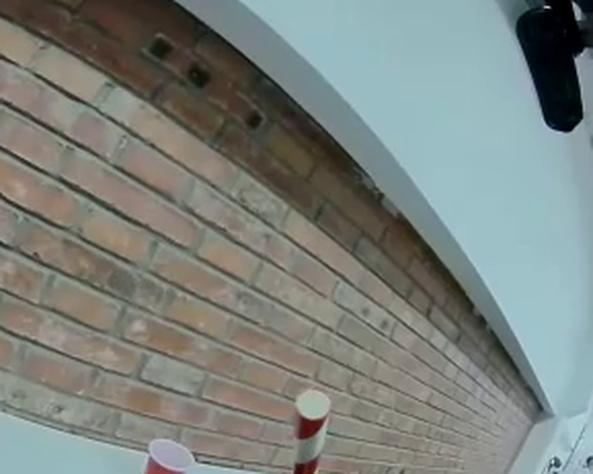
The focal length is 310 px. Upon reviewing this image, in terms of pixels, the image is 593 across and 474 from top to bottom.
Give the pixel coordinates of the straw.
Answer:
(310, 436)

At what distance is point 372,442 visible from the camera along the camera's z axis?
795 mm

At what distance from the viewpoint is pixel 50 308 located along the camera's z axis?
0.402 metres

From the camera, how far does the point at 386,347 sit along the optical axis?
79.4 centimetres

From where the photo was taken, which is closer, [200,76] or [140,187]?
[140,187]

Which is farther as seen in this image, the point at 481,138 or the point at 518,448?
the point at 518,448

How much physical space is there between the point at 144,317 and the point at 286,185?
13.98 inches

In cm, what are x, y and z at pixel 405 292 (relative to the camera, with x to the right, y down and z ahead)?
(30.1, 14.4, 82.0)

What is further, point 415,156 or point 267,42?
point 415,156

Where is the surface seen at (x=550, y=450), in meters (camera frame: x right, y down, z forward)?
(2.247, 1.679, 1.778)

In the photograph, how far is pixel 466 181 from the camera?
2.338ft

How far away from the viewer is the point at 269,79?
596 mm

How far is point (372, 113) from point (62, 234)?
532mm

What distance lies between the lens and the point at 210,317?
1.771ft

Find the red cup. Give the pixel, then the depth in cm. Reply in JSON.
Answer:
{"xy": [167, 466], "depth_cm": 34.6}

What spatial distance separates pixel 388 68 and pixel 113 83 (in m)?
0.459

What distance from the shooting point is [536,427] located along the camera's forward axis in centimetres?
190.5

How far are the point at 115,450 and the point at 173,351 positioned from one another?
8.35 inches

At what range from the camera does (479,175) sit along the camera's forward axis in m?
0.743
